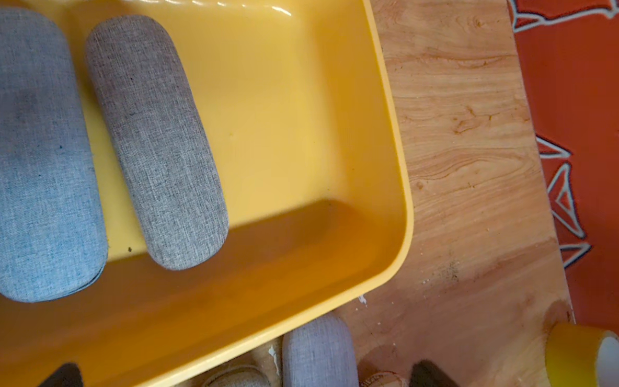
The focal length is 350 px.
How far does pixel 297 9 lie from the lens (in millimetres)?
307

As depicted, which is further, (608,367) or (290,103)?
(608,367)

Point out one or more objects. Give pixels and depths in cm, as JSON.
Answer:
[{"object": "yellow plastic tray", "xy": [395, 181], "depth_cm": 29.5}]

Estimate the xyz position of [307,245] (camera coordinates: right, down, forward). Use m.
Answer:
(-0.005, 0.041, 0.310)

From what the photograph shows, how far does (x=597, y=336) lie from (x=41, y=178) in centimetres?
62.1

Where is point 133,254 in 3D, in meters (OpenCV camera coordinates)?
(-0.122, 0.040, 0.225)

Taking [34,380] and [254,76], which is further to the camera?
[254,76]

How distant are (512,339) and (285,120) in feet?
1.285

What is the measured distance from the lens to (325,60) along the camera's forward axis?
31.9cm

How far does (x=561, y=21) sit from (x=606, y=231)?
0.298 metres

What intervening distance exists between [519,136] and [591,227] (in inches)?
7.37

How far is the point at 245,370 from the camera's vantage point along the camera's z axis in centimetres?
25.1

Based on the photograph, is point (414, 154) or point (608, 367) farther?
point (608, 367)

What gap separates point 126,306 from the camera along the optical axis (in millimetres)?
218

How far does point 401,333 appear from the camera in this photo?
1.246 feet

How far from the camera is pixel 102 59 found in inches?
7.55

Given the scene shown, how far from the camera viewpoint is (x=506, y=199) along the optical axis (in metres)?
0.520

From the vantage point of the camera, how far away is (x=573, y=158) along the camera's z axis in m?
0.620
